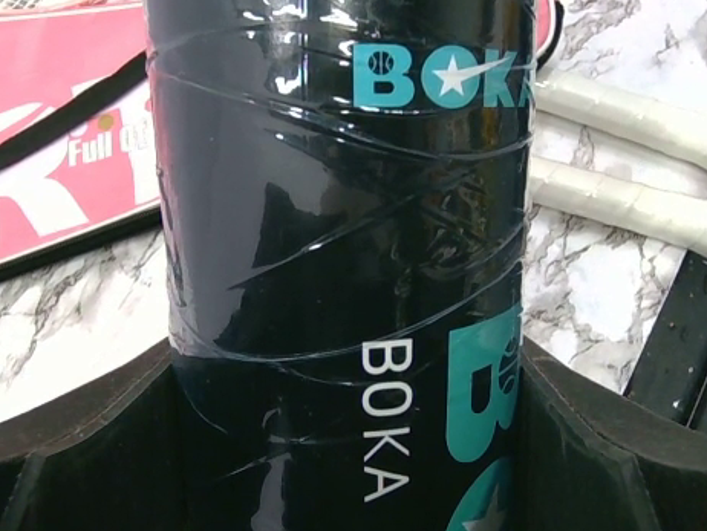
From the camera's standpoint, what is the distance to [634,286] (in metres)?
0.32

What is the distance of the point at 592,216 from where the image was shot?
323mm

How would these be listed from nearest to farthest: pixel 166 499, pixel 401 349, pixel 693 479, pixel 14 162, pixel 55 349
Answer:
1. pixel 693 479
2. pixel 401 349
3. pixel 166 499
4. pixel 55 349
5. pixel 14 162

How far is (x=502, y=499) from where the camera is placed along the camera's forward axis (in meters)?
0.10

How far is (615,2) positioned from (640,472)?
0.41 m

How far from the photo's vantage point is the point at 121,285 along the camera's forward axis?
36.0 cm

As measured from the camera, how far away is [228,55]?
7.8 centimetres

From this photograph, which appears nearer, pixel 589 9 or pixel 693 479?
pixel 693 479

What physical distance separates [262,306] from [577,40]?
370 millimetres

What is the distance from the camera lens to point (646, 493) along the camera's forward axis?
6.5 cm

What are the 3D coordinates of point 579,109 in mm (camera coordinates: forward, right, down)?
(346, 133, -92)

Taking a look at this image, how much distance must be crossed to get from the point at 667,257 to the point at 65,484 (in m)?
0.32

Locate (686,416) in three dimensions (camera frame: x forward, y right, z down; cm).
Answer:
(29.1, 16.7, 7.6)

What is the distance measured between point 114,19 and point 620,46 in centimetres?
33.7

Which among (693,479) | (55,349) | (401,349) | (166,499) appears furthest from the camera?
(55,349)

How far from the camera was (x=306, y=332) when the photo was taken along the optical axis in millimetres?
85

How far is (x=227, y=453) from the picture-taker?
96mm

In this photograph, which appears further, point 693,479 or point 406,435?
point 406,435

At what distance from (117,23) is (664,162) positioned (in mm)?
362

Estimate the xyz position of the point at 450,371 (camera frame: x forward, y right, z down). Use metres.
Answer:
(0.089, 0.015, 0.016)

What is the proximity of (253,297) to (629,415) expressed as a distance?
58 millimetres

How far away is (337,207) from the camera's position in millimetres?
80

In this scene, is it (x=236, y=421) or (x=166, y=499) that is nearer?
(x=236, y=421)
